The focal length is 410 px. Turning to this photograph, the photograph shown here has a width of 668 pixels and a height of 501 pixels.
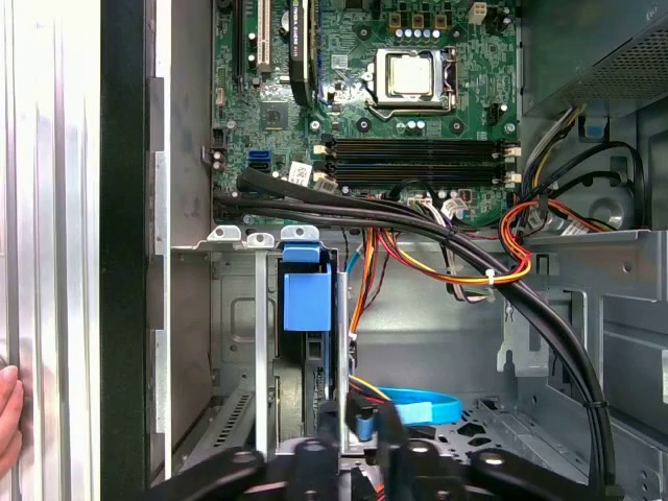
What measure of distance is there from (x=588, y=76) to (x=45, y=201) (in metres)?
0.42

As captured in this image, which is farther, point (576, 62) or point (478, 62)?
point (478, 62)

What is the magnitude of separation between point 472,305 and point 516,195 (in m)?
0.10

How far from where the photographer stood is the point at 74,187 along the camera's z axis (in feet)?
1.11

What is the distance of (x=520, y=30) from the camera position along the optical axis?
336 millimetres

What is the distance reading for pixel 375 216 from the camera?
261mm

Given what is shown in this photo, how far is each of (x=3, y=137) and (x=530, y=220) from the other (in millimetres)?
431

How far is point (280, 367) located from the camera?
191 millimetres

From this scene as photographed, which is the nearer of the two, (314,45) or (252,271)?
(314,45)

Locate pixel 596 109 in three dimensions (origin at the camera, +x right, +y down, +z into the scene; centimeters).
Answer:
(21.0, -11.7, 32.7)

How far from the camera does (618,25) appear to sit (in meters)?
0.23

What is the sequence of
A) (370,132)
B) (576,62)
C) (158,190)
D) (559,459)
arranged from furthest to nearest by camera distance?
1. (370,132)
2. (576,62)
3. (559,459)
4. (158,190)

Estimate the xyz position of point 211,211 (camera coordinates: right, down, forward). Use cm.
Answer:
(-9.6, -3.5, 32.1)

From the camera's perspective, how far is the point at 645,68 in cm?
25.8

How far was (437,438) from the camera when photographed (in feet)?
0.95

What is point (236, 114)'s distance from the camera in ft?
1.07

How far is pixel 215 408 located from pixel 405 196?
0.710ft
